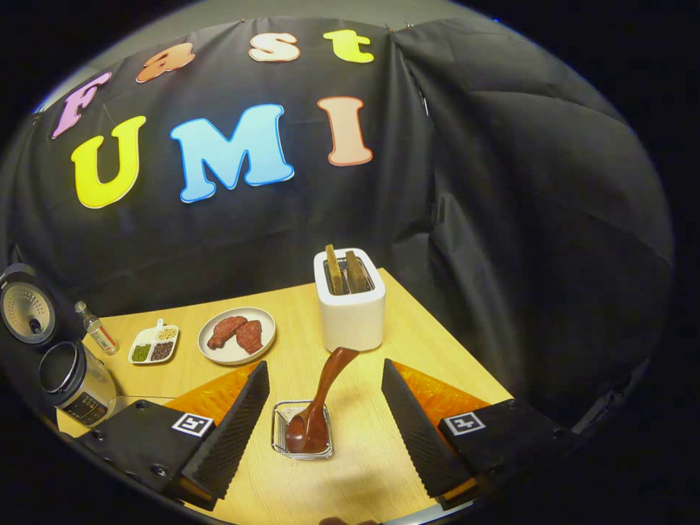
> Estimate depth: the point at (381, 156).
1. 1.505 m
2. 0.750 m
2
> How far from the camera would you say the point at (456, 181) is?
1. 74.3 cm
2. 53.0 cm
1
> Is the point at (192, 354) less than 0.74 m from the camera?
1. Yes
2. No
1
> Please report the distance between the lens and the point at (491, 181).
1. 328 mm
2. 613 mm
2
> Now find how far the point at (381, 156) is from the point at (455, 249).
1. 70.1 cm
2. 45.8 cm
2
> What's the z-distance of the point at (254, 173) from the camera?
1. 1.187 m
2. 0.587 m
2
